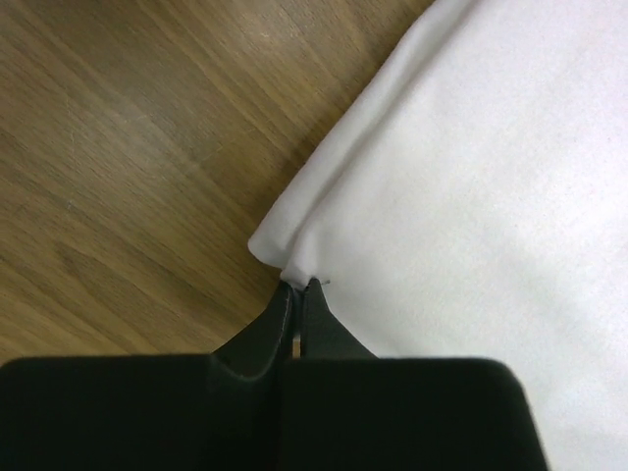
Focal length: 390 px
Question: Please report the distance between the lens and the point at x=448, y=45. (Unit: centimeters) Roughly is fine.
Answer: 13 centimeters.

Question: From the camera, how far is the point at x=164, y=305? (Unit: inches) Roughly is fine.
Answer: About 6 inches.

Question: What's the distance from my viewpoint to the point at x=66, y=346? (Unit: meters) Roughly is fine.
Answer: 0.15 meters.

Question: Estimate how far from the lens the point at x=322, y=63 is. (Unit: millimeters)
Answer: About 125 millimeters.

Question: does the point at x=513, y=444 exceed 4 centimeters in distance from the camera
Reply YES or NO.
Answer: NO

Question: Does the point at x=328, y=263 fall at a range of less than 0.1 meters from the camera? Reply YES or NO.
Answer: NO

